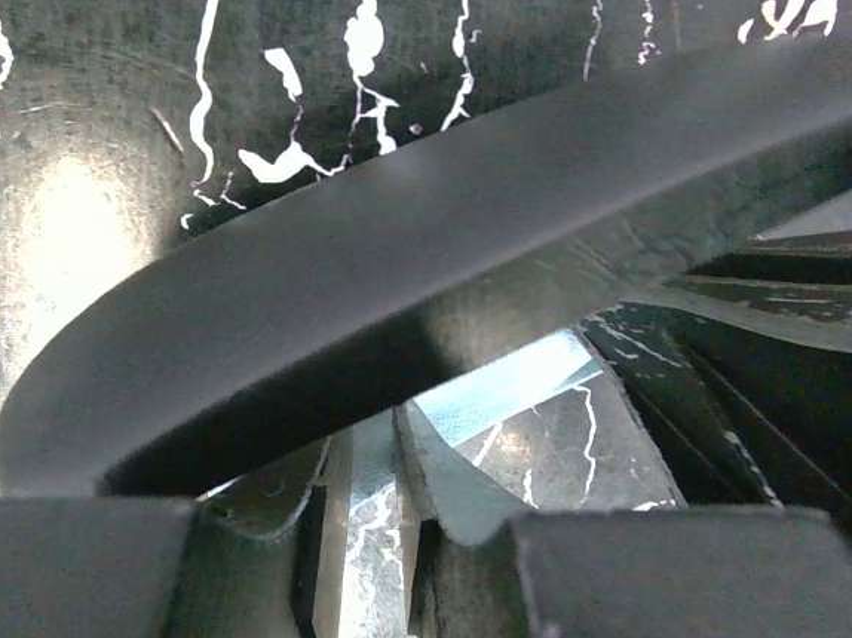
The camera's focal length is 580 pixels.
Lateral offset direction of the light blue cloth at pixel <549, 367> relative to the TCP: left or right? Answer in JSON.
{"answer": "right"}
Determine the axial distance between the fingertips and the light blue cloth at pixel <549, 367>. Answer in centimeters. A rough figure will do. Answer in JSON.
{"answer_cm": 2}
